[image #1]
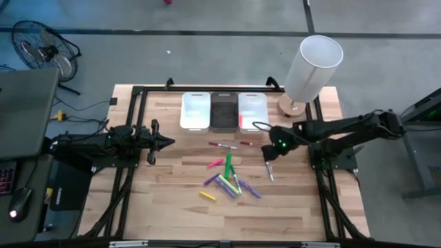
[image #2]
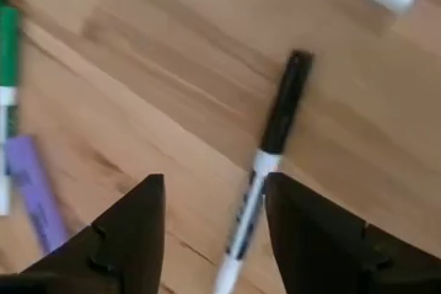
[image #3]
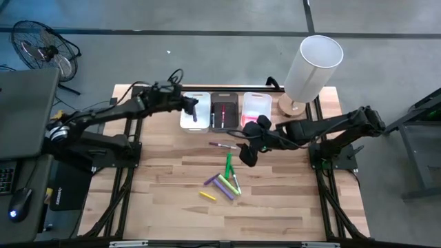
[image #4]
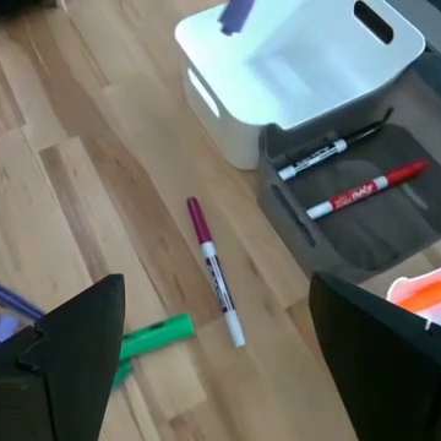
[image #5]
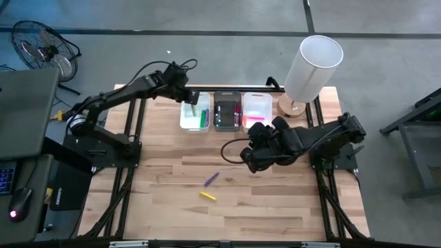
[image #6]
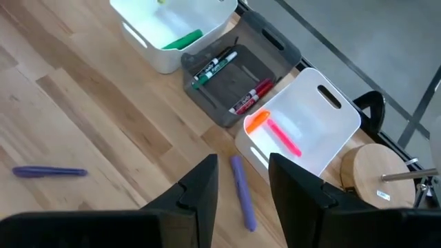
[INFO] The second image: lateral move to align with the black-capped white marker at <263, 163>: 28 mm to the right.
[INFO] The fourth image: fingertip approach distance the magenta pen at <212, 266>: 209 mm.
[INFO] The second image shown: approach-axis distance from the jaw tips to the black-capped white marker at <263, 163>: 74 mm.
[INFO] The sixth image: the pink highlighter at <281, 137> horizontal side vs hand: Right.
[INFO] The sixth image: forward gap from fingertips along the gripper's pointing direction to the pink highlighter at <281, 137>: 289 mm.
